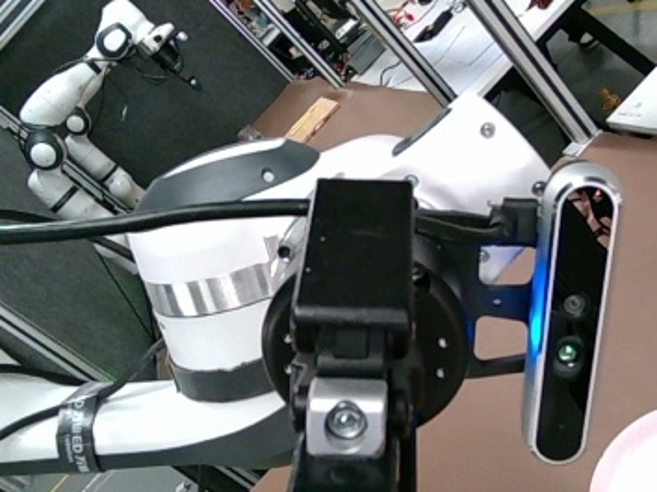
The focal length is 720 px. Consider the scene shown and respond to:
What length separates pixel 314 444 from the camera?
13.5 cm

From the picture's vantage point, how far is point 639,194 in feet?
3.483

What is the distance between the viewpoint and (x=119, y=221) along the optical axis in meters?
0.274

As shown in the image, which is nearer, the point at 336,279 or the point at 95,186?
the point at 336,279

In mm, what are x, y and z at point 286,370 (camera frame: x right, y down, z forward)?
(-13, 41, 237)

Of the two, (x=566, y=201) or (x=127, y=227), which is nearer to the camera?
(x=566, y=201)

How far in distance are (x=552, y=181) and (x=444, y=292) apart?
0.048 m

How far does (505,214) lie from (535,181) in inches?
2.97

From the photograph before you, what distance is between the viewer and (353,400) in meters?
0.138

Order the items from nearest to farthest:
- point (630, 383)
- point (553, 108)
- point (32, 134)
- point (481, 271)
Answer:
point (481, 271) < point (630, 383) < point (553, 108) < point (32, 134)

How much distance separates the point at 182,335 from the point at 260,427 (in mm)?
57

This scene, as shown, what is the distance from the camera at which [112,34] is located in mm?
2253

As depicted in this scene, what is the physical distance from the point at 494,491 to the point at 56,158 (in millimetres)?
1830

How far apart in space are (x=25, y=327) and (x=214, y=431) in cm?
158.7

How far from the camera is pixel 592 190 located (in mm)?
208

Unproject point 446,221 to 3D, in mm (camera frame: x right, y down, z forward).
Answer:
(37, -7, 222)

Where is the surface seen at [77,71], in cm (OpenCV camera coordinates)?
(-74.8, -51.8, 230.9)

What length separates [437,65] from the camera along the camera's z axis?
2.327 metres

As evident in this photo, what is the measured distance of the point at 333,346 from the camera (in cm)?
14.4

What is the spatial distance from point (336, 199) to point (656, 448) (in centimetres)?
67.6

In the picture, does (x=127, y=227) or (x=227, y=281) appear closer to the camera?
(x=127, y=227)

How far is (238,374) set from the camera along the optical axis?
1.086 ft

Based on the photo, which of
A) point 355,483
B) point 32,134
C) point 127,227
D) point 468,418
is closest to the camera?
point 355,483
